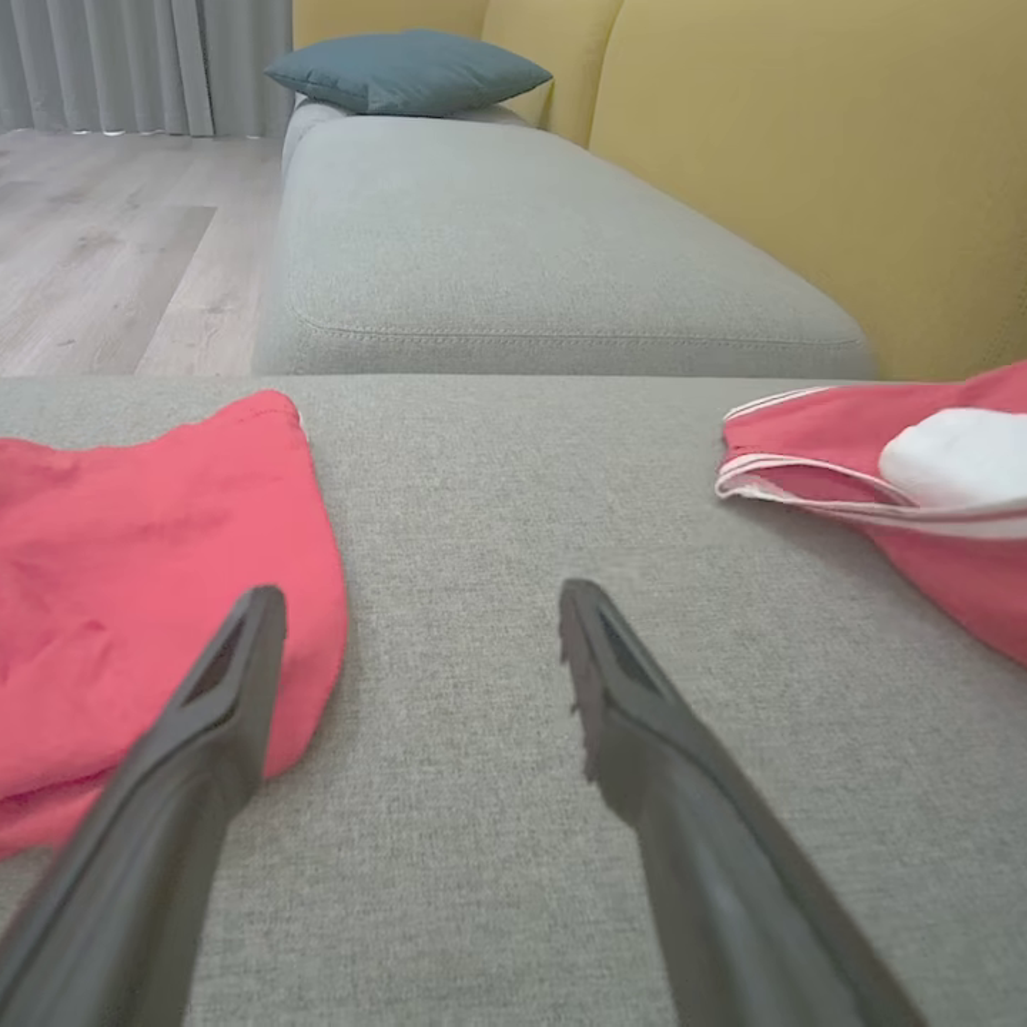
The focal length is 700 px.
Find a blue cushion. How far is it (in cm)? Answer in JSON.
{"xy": [421, 73], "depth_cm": 142.4}
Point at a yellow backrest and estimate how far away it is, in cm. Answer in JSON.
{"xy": [984, 159], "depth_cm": 55.2}
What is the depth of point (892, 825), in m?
0.18
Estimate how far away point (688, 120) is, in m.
1.03
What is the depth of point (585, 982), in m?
0.15
